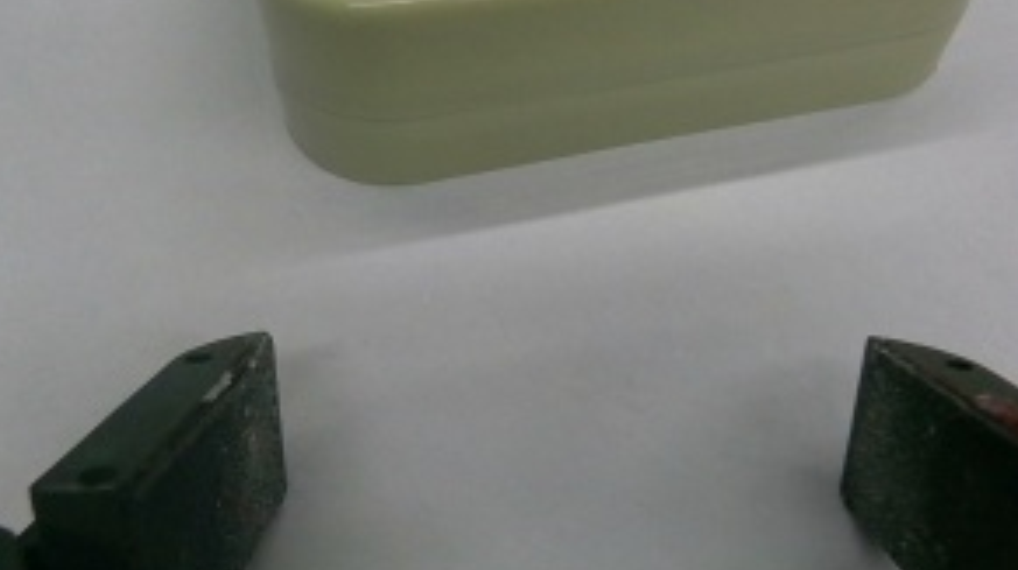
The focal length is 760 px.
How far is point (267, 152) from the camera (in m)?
0.130
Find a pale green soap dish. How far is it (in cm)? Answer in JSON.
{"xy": [491, 43], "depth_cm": 10.7}
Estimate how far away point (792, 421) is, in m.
0.107
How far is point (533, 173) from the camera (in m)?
0.128
